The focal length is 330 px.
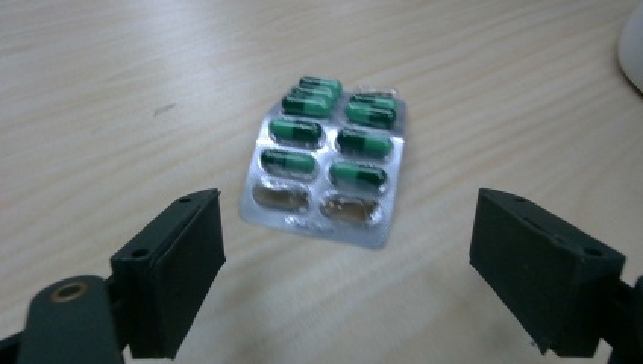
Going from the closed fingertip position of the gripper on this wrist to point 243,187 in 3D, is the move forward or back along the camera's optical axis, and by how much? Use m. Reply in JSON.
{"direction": "forward", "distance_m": 0.022}

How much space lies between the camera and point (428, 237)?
12.3cm

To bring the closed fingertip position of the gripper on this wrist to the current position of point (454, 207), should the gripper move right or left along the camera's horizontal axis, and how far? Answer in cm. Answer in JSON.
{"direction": "right", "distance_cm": 4.3}

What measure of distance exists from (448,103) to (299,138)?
0.081 meters

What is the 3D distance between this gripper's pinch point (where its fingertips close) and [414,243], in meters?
0.030

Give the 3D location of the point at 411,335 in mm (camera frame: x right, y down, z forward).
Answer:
(29, 49, 105)

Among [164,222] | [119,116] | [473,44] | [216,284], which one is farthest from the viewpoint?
[473,44]

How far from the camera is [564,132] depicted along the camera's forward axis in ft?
0.494

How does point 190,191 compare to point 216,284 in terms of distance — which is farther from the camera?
point 190,191

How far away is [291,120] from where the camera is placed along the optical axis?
0.422 feet

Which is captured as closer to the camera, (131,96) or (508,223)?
(508,223)

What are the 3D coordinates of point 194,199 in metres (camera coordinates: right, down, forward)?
(-0.032, 0.004, 0.083)

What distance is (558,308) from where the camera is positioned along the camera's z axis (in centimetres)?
6.4

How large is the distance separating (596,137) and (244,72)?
17.3 cm

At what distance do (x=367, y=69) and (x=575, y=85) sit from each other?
0.350 ft

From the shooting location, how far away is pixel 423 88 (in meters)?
0.167

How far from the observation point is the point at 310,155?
0.413 feet

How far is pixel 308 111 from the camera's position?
0.447 ft

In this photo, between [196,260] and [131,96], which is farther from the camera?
[131,96]

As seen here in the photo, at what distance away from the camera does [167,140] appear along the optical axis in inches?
5.90

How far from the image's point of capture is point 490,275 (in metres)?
0.085

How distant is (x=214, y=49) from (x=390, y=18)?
108mm

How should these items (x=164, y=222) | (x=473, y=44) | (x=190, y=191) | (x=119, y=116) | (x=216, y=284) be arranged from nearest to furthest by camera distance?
(x=164, y=222)
(x=216, y=284)
(x=190, y=191)
(x=119, y=116)
(x=473, y=44)

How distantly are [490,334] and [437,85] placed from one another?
11.8 cm

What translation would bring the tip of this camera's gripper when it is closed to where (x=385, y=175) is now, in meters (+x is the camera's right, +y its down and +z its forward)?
(0.014, -0.010, 0.007)

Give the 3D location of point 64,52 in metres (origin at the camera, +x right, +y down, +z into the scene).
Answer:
(-0.147, -0.074, 0.187)
